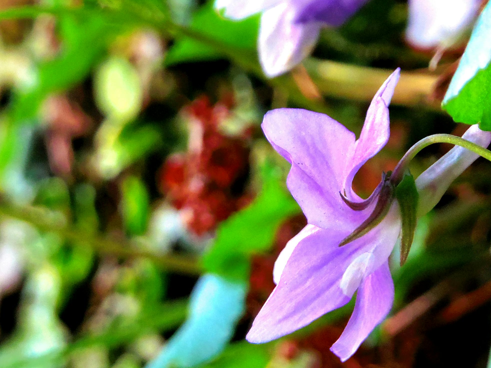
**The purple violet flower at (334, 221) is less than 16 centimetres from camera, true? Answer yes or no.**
yes

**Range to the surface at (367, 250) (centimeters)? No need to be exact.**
8 centimetres

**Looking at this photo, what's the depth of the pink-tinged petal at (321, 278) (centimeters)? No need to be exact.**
7 centimetres

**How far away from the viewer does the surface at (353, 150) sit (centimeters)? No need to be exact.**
7 centimetres

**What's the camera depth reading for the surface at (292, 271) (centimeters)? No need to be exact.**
7 centimetres

